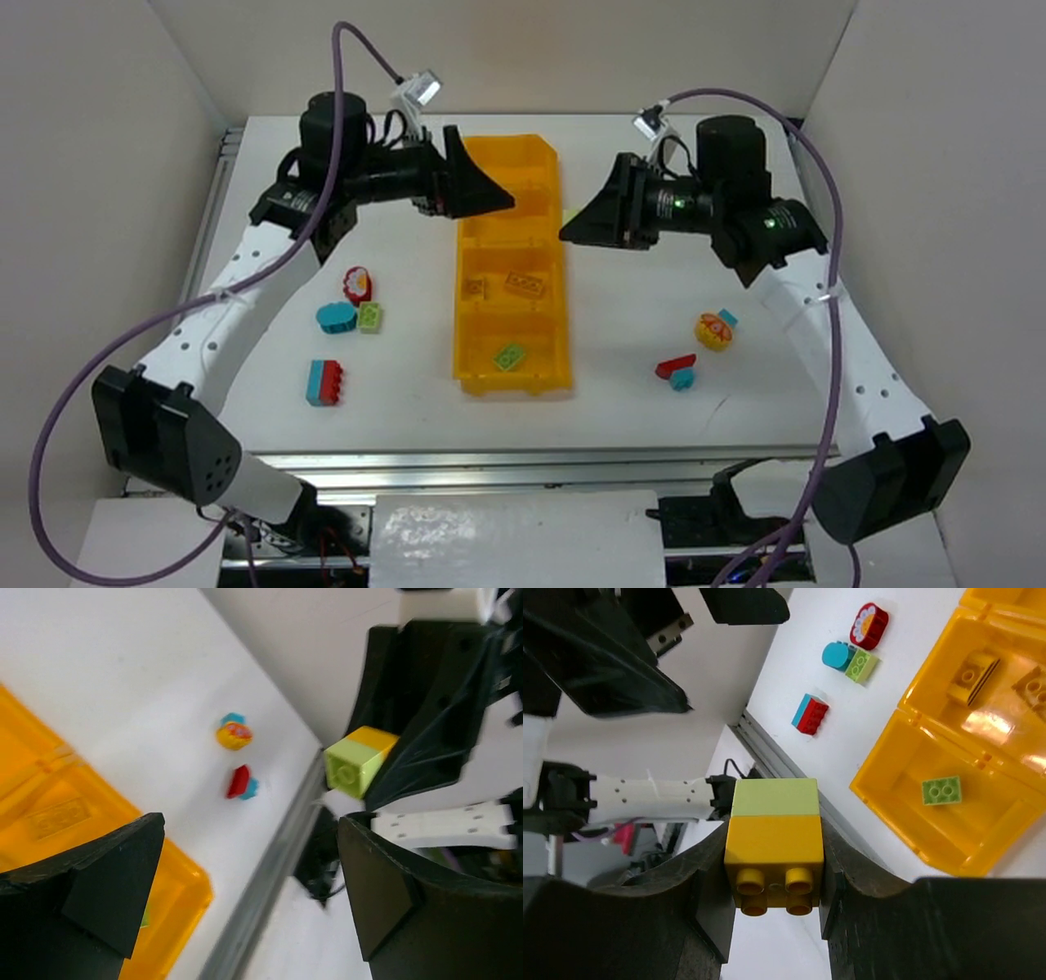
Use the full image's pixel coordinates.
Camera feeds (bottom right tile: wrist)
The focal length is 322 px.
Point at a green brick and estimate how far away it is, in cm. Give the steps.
Location: (942, 790)
Endpoints: (921, 792), (960, 789)
Apparent span = √((960 − 921)² + (792 − 789)²) = 39 px
Real span ≈ 4.5 cm
Distance from the camera = focal length × real span ÷ apparent span = 322 × 4.5 ÷ 39 = 37.2 cm
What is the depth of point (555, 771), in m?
0.443
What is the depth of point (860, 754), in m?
0.521
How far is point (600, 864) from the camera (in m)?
2.711
